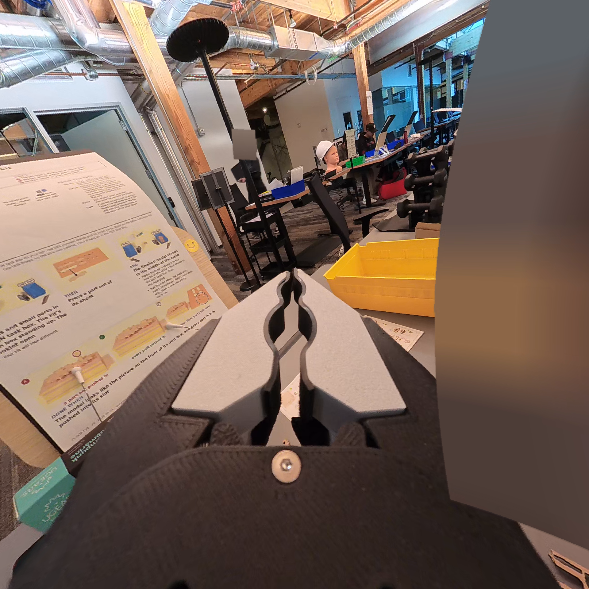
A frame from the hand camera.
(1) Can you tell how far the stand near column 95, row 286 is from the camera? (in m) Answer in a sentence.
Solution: The depth of the stand near column 95, row 286 is 0.36 meters.
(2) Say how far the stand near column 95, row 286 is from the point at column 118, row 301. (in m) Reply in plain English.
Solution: Straight-line distance, the stand near column 95, row 286 to the point at column 118, row 301: 0.03 meters.
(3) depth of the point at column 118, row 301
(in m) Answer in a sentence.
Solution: The distance from the camera to the point at column 118, row 301 is 0.37 meters.
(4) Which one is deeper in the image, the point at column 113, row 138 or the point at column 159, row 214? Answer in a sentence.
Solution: Depth comparison of the point at column 159, row 214 and the point at column 113, row 138: the farther is the point at column 113, row 138.
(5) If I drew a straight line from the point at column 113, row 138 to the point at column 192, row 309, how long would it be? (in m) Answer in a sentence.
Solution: A string stretched from the point at column 113, row 138 to the point at column 192, row 309 would measure 4.35 meters.
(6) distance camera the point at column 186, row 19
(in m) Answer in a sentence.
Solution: The distance between the lens and the point at column 186, row 19 is 3.59 meters.
